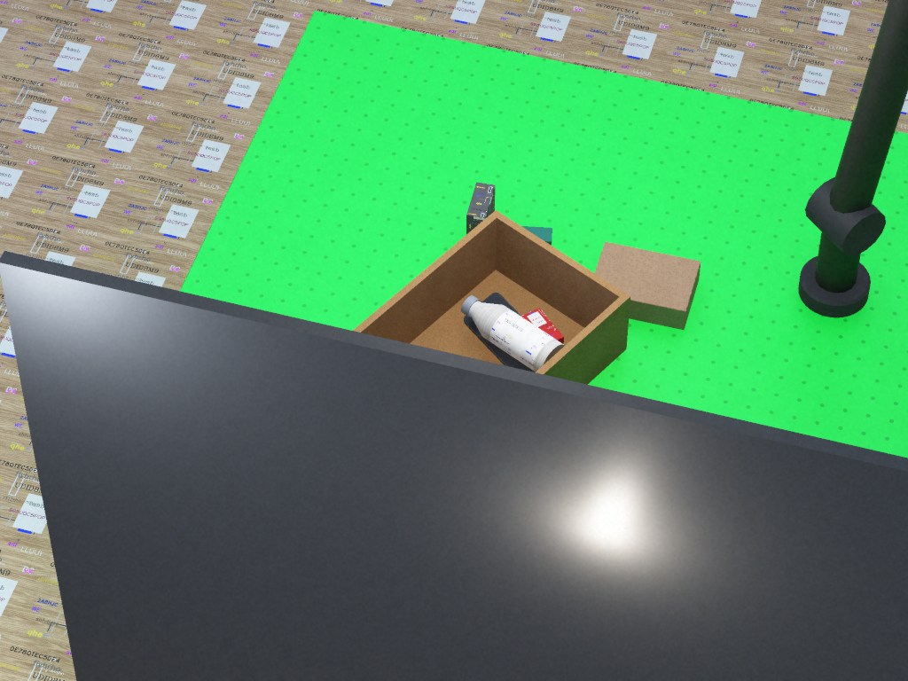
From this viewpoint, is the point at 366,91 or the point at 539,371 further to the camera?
the point at 366,91

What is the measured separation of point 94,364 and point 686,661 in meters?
0.872

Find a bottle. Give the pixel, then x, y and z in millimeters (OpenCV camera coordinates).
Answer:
(512, 332), at (85, -11, 4021)

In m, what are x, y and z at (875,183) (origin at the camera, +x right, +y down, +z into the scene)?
(0.610, -0.228, 3.994)

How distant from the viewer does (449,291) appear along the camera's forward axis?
13.588 feet

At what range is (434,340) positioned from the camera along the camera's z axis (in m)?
4.135

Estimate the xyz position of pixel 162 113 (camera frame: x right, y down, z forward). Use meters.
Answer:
(-0.566, -0.440, 5.365)

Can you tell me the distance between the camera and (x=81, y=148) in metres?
5.305

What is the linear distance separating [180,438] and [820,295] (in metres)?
1.073

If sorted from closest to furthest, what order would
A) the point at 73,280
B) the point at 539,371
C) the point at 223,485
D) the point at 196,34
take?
the point at 73,280 < the point at 223,485 < the point at 539,371 < the point at 196,34

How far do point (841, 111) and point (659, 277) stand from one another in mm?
1338

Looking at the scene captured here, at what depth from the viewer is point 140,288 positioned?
11.210 feet

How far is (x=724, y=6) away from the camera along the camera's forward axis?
18.252ft

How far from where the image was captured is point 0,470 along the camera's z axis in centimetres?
480.2

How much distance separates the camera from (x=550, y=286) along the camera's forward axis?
4149 mm

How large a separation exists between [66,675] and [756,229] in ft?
4.406

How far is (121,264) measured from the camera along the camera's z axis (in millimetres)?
5112

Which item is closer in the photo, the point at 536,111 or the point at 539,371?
the point at 539,371
